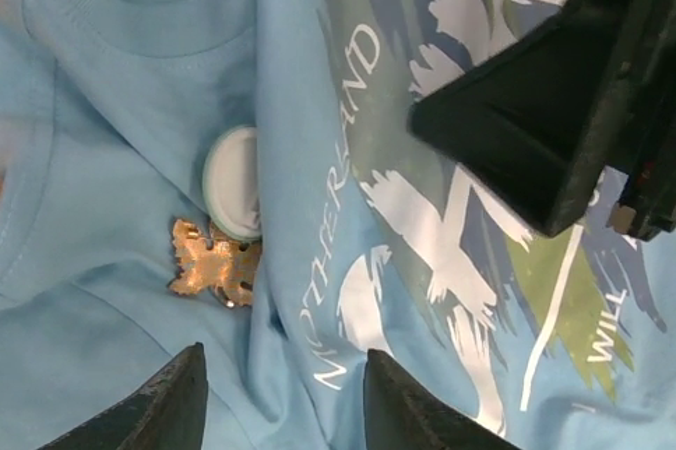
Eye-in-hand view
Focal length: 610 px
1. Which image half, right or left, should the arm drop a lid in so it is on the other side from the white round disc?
right
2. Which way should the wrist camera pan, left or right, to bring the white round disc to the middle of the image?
left
